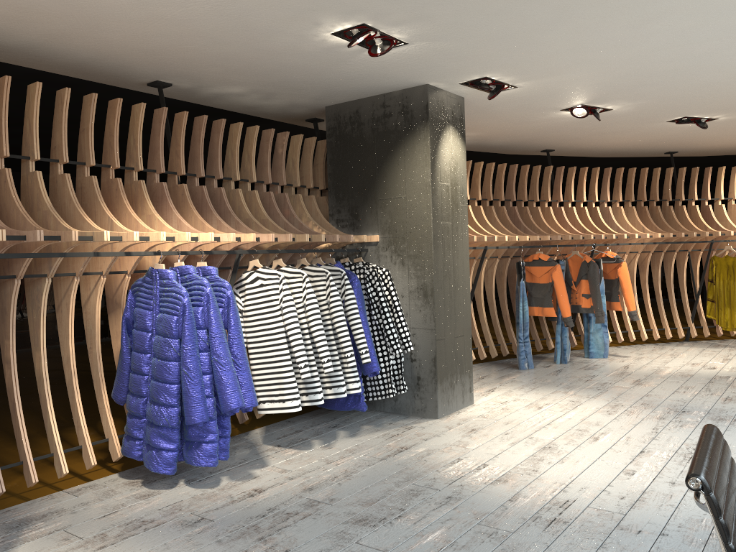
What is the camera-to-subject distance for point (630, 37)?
168 inches

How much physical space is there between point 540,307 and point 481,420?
9.33 feet

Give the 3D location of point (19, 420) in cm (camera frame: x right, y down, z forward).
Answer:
(-208, 93, 380)

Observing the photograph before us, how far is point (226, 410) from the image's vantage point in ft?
12.4

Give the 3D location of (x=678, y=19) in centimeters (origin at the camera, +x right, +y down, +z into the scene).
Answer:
(193, -153, 396)

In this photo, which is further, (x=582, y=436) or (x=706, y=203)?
(x=706, y=203)

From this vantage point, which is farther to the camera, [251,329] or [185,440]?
[251,329]

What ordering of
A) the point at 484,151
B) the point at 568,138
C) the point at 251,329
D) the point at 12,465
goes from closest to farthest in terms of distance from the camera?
the point at 12,465, the point at 251,329, the point at 568,138, the point at 484,151

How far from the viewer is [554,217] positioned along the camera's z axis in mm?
8511

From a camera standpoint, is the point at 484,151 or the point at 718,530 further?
the point at 484,151

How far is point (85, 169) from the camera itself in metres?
4.30

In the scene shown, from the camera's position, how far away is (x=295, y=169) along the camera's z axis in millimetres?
5880

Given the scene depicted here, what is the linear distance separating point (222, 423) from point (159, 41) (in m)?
2.46

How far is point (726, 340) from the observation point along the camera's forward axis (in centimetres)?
919

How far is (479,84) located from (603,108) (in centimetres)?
186

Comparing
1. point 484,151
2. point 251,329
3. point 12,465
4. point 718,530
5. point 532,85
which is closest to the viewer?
point 718,530

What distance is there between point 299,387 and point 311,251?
1090 mm

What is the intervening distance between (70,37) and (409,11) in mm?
2094

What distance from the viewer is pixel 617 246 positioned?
28.8 feet

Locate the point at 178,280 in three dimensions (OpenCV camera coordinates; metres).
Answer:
(-1.19, 0.10, 4.00)

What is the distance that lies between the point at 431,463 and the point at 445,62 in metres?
2.85

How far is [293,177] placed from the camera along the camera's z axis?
5.89 metres

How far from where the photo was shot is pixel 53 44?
159 inches
